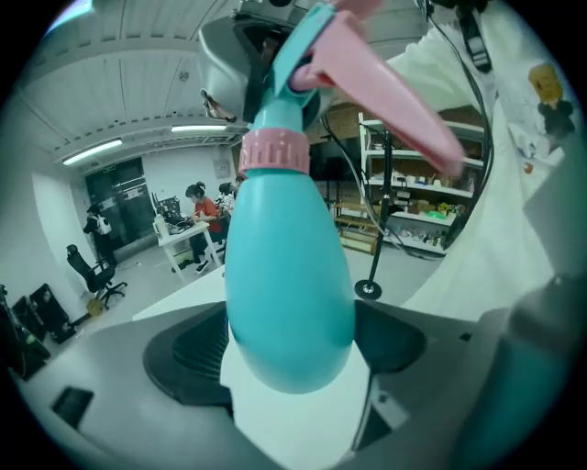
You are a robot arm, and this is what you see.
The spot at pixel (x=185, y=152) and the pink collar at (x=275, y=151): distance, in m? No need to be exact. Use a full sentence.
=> The 3D distance between the spot at pixel (x=185, y=152) and the pink collar at (x=275, y=151) comes to 5.3 m.
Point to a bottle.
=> (x=289, y=275)
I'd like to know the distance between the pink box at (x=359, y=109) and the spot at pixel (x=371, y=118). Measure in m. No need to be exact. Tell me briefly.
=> I don't see a pink box.
